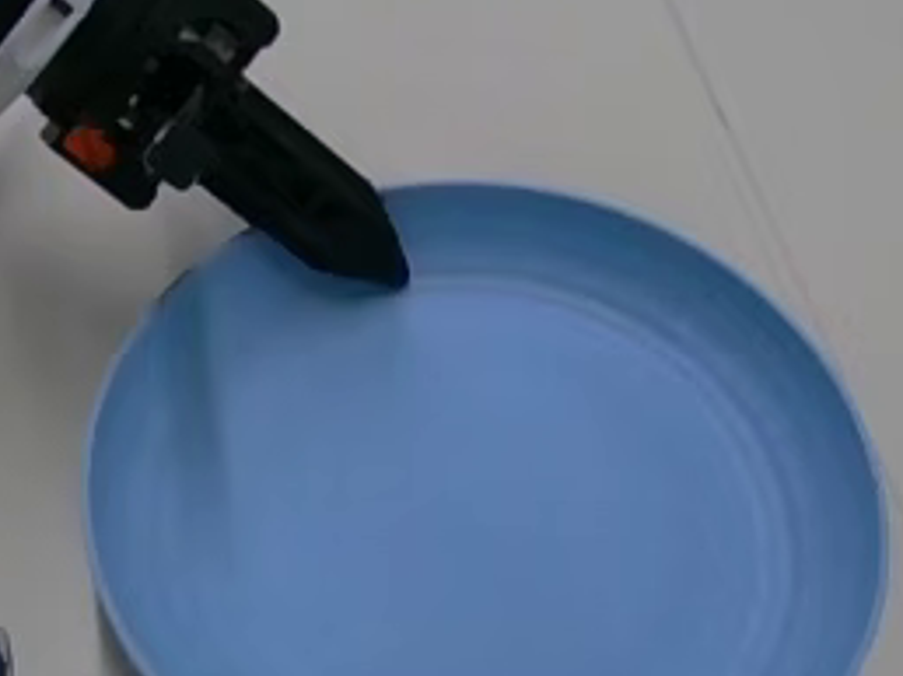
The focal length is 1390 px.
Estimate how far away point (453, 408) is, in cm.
39.3
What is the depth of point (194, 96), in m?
0.340
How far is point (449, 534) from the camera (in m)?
0.367
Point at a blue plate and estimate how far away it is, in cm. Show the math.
Position in the image: (495, 555)
Edge pixels: (89, 518), (880, 518)
Span in the image = 880 − 89 = 791 px
Real span ≈ 19.9 cm
Depth = focal length × real span / span in the image = 1390 × 19.9 / 791 = 35.0 cm
